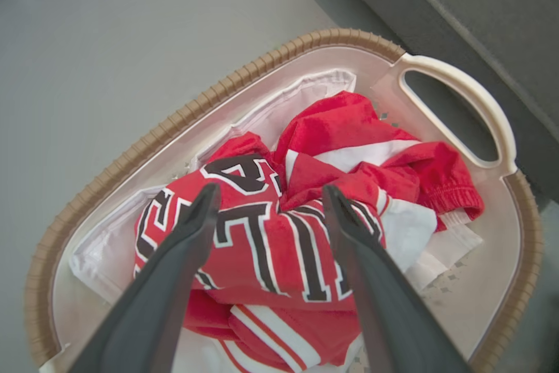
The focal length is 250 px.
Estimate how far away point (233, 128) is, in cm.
19.1
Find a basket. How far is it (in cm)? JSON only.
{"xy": [476, 297], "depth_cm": 17.3}
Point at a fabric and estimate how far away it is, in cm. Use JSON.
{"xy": [271, 306], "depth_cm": 13.8}
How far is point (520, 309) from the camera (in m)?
0.148
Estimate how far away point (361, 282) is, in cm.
6.8
